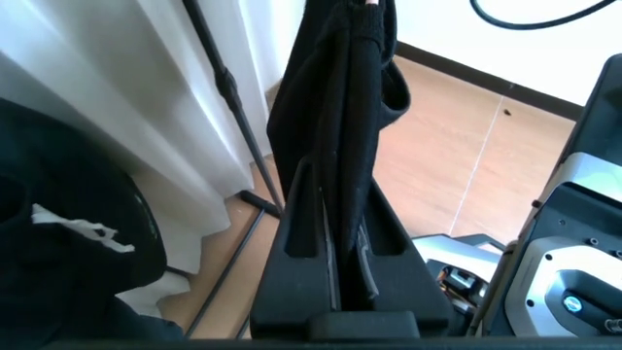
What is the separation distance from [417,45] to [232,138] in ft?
3.177

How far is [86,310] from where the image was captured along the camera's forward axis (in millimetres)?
367

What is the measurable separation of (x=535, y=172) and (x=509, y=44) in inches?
20.61

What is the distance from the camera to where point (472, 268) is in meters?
0.948

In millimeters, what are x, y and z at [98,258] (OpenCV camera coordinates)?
(-270, 108, 409)

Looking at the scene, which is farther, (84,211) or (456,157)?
(456,157)

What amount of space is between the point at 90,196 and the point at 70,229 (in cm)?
12.9

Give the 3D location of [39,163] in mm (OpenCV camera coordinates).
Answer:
(-340, -14, 401)

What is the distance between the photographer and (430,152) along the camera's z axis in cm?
137.1

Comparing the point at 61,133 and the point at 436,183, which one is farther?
the point at 436,183

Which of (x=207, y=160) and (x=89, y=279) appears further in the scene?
(x=207, y=160)

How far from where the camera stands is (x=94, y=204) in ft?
1.558

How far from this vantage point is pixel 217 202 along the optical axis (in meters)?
1.188

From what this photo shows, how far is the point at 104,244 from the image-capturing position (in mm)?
419

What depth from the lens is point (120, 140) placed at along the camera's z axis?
0.599 m

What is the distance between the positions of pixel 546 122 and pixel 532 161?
0.718 feet

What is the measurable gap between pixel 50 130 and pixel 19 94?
0.058 m

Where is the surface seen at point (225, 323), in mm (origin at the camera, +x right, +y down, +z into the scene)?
(-294, 533, 1140)

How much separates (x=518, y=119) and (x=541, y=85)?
15.7 cm

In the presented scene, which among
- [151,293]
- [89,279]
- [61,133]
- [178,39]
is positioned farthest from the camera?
[151,293]

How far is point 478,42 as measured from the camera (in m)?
1.295

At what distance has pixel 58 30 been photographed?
0.477 metres

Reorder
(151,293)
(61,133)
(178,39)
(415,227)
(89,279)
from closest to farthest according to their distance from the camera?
1. (89,279)
2. (61,133)
3. (178,39)
4. (151,293)
5. (415,227)
